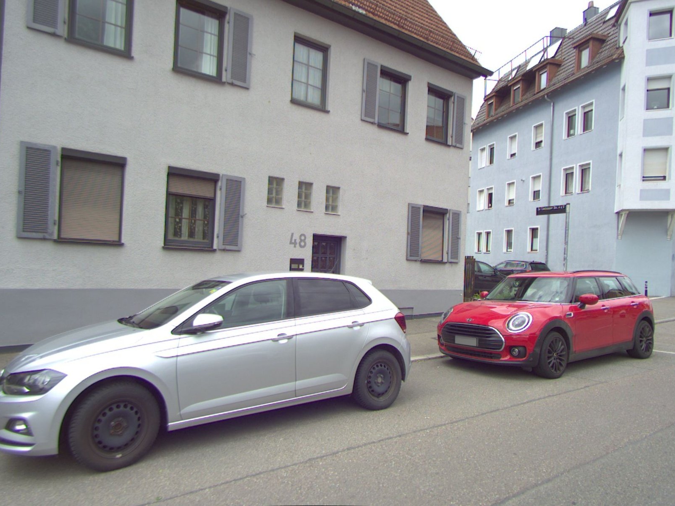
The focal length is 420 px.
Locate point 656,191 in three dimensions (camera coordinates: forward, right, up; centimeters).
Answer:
(1925, 1421, 264)

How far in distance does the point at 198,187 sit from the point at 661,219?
2167cm

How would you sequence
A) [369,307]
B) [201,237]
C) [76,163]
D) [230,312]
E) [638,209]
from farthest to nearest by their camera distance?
[638,209] → [201,237] → [76,163] → [230,312] → [369,307]

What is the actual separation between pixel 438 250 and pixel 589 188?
1504cm

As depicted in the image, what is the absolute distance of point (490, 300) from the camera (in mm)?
6506

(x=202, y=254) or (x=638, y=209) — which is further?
(x=638, y=209)

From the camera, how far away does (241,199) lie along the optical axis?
323 inches

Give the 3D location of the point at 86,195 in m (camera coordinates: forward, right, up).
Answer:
(6.75, -4.20, 0.92)

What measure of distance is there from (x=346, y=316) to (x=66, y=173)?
17.7ft

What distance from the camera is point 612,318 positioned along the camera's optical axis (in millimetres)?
6818

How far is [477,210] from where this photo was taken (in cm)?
3147

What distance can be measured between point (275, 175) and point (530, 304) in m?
5.37

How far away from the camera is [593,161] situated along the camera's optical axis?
867 inches

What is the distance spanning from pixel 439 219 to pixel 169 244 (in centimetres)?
727

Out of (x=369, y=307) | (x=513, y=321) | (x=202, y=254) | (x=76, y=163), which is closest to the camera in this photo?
(x=369, y=307)

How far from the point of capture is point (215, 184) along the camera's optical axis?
7.93m

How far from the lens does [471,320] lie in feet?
20.1

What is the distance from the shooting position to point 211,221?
794 centimetres

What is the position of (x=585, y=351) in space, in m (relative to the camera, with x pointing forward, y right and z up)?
(6.46, 3.74, -1.43)

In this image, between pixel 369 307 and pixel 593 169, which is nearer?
pixel 369 307

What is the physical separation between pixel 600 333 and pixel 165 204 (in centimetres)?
772

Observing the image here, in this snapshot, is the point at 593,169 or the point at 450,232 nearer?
the point at 450,232

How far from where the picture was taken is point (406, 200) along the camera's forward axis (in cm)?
1080
